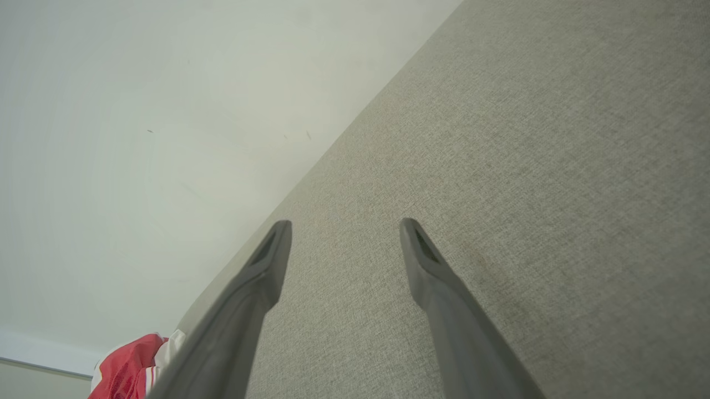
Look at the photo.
* **the point at (209, 118) depth from viewpoint:** 53 cm.
* **the point at (549, 173) vs the point at (404, 127) farther:** The point at (404, 127).
* **camera depth of the point at (611, 349):** 10 cm.
* **measured depth of the point at (468, 268):** 15 cm.
